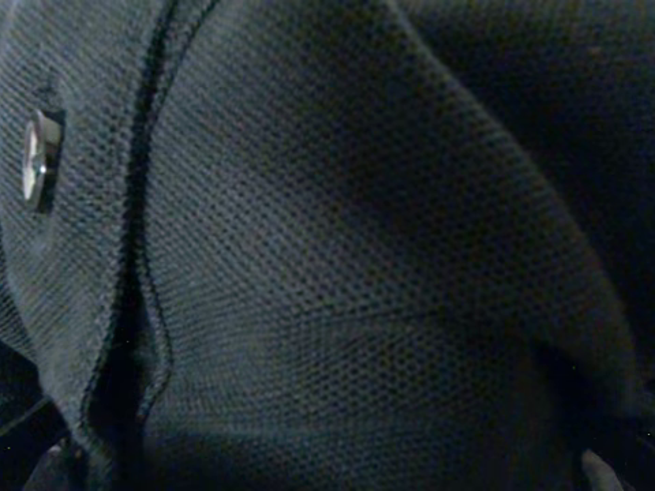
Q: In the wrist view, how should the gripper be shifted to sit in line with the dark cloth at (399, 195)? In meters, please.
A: Right 0.010 metres, then up 0.053 metres
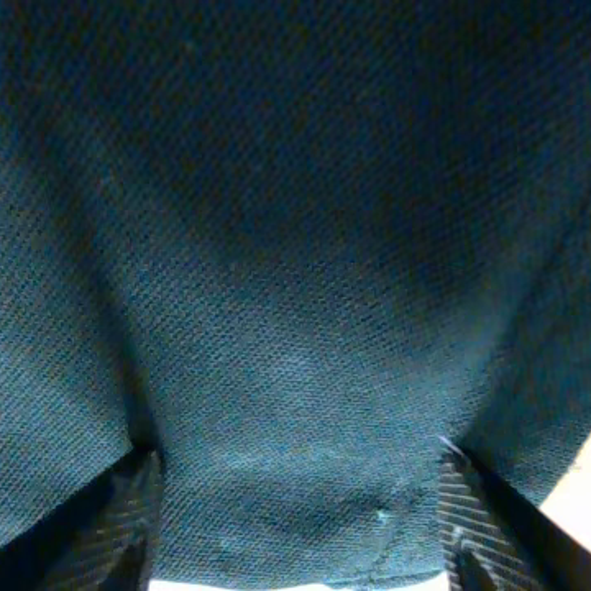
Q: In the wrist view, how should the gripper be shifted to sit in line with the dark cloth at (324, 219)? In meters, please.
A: Right 0.003 metres, then up 0.052 metres
